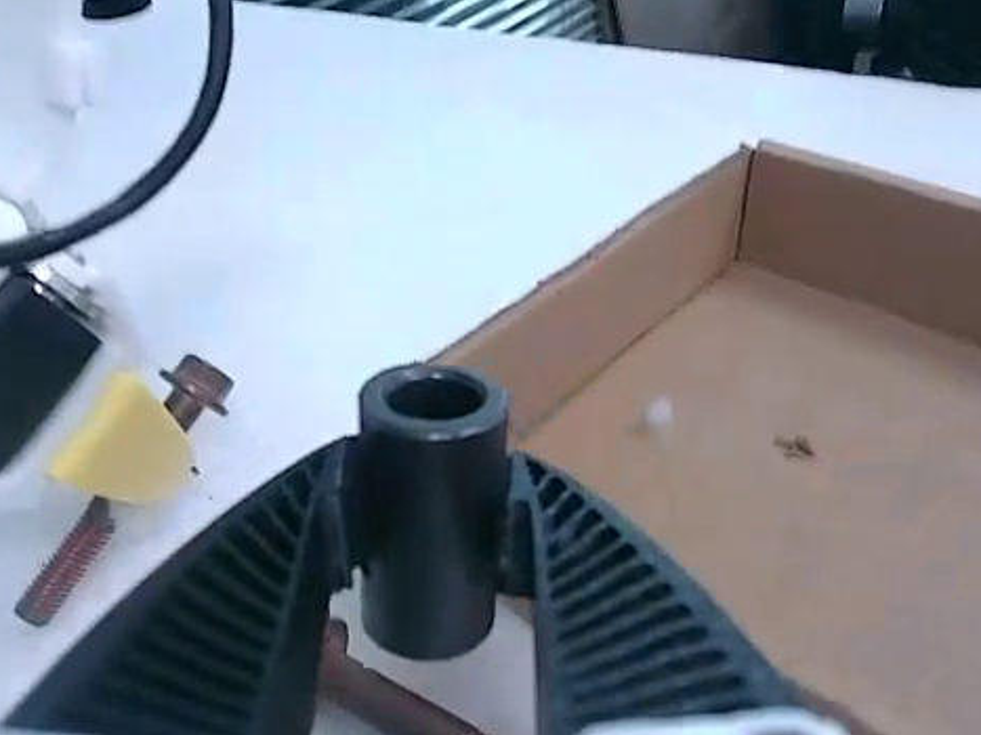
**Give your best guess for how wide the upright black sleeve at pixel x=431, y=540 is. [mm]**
~21 millimeters

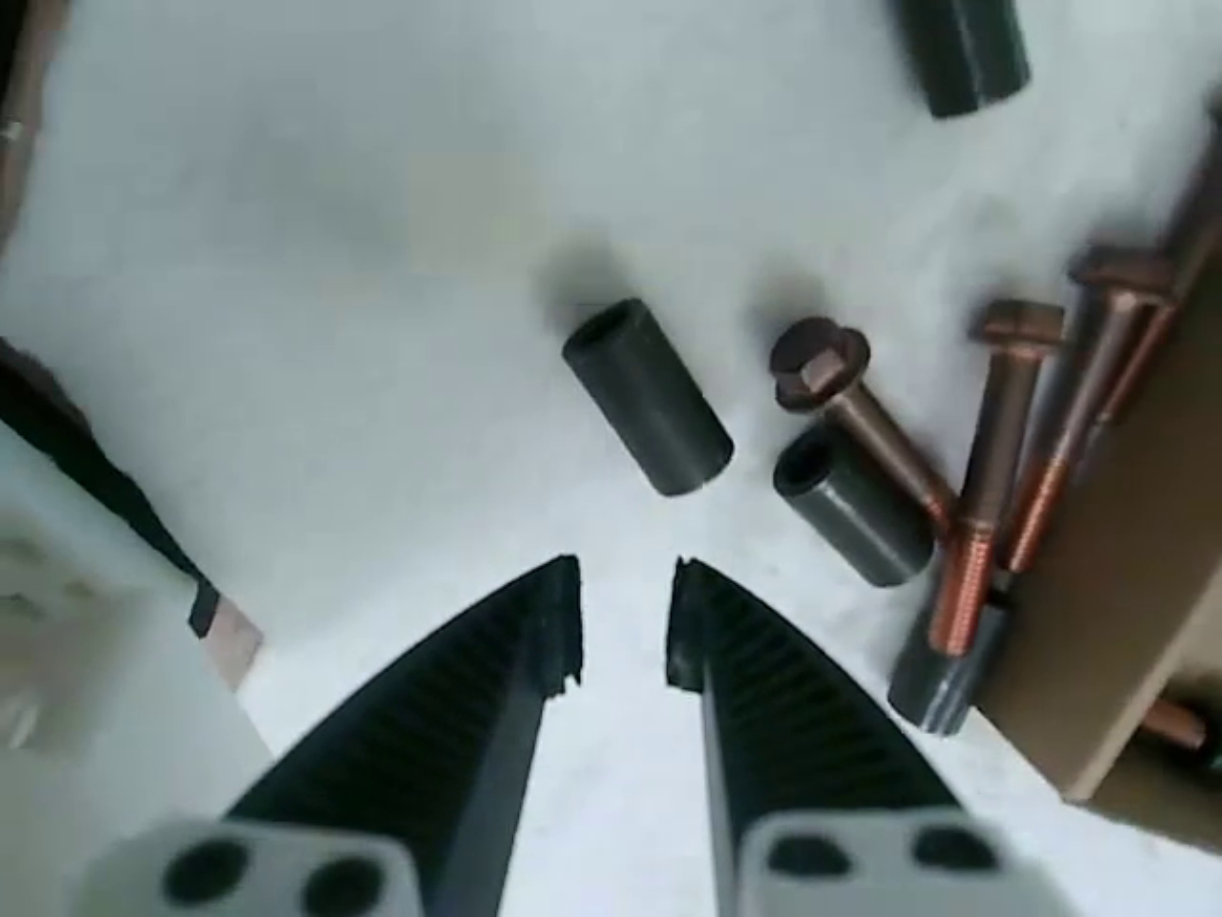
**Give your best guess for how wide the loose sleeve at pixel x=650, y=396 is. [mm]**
~18 millimeters

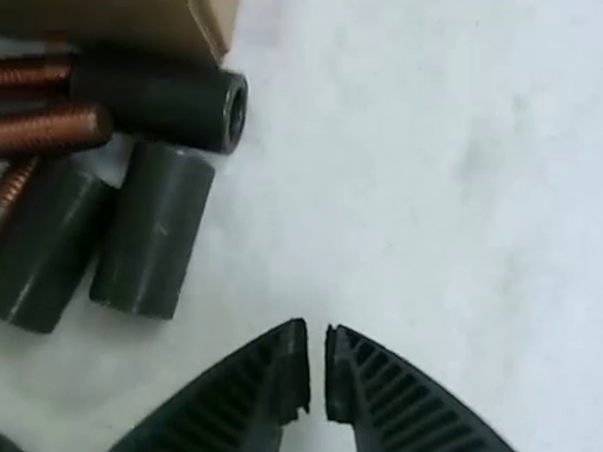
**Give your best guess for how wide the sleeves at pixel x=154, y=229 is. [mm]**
~17 millimeters

